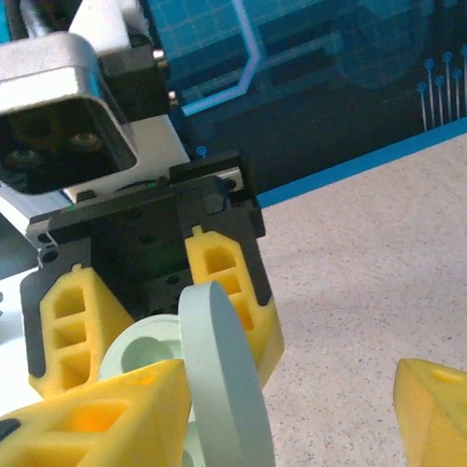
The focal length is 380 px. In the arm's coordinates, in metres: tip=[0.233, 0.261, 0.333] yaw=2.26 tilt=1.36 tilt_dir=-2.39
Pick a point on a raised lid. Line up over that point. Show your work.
Raised lid: at (221, 378)
Spot straight below the gripper: below the picture
Gap right in the picture ≈ -0.013 m
Gap up in the picture ≈ -0.006 m (as if seen from straight overhead; perspective puts the point's pixel above the landing spot)
Picture right, in the arm's axes = (cos(yaw), sin(yaw)) = (cos(2.26), sin(2.26)) = (-0.636, 0.772)
Picture up, in the arm's axes = (-sin(yaw), cos(yaw)) = (-0.772, -0.636)
Move = gap right × picture right + gap up × picture up = -0.013 × (-0.636, 0.772) + (-0.006) × (-0.772, -0.636) = (0.013, -0.006) m
Target = tip + move = (0.233, 0.261) + (0.013, -0.006) = (0.246, 0.255) m
Length of the move = √(0.013² + (-0.006)²) = 0.014 m
Lined up already (within 0.02 m)? 0.014 < 0.02, so yes
